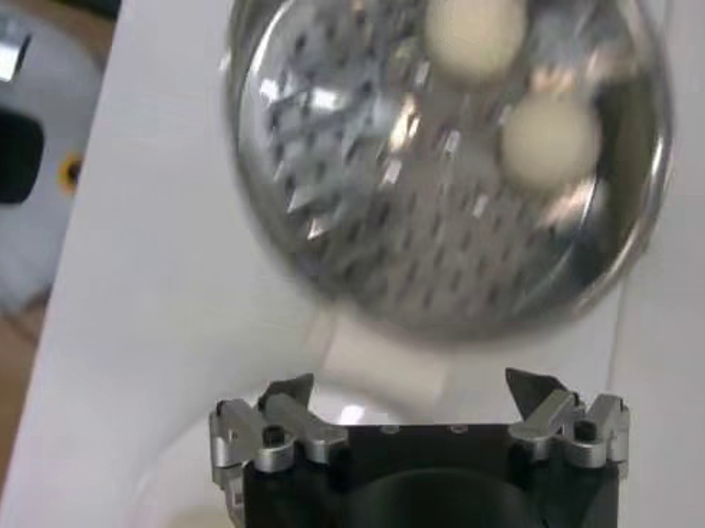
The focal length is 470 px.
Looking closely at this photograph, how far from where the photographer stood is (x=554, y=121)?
32.5 centimetres

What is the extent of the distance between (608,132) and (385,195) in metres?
0.170

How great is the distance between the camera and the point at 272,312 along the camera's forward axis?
0.476 metres

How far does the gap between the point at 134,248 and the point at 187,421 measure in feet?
0.558

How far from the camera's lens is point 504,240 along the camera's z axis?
359mm

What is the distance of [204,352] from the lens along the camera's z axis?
0.465 meters

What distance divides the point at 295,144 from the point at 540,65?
19.8cm

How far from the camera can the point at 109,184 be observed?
0.461 m

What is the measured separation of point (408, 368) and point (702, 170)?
51.9 cm

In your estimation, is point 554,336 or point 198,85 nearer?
point 198,85

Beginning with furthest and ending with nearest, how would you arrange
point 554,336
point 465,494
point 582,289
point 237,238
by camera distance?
point 554,336, point 237,238, point 582,289, point 465,494

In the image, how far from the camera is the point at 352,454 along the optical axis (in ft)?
0.499

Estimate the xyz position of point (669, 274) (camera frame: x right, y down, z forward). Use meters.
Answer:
(0.391, 0.013, 0.548)

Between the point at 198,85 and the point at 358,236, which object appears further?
the point at 198,85

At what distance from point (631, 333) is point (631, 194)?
0.297 m

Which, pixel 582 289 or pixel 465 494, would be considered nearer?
pixel 465 494

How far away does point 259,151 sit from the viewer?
32.6cm

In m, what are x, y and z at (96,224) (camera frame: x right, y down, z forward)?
(-0.235, -0.036, 0.457)

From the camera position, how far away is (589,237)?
0.340 m

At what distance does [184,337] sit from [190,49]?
0.917 feet

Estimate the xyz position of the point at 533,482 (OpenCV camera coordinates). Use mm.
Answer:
(55, 67, 138)

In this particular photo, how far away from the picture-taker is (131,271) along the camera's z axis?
45.9 centimetres

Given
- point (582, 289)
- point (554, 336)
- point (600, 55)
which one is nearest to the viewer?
point (582, 289)
